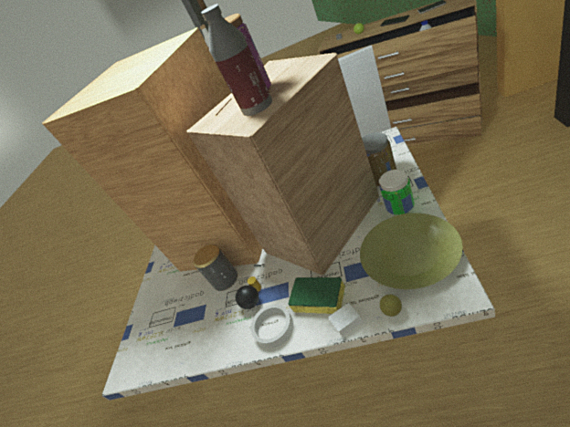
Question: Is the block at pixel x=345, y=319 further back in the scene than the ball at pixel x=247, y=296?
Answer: no

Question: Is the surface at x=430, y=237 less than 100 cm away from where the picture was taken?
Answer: yes

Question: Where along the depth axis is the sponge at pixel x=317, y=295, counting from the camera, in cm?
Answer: In camera coordinates, the sponge at pixel x=317, y=295 has a depth of 77.7 cm.

